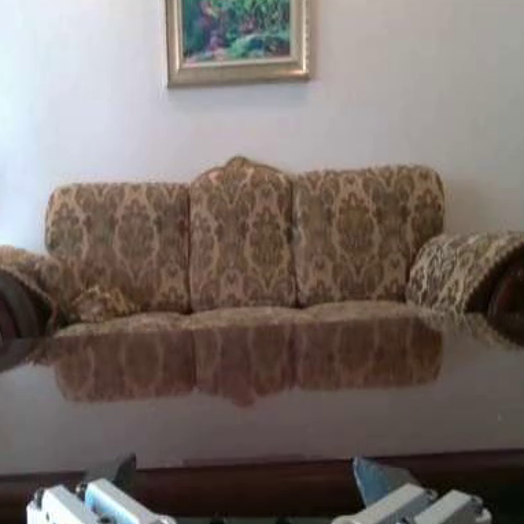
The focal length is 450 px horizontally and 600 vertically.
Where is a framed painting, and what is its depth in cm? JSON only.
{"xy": [232, 33], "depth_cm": 250.4}
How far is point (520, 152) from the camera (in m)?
2.51
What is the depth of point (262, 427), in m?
0.59
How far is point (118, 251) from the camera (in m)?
2.28
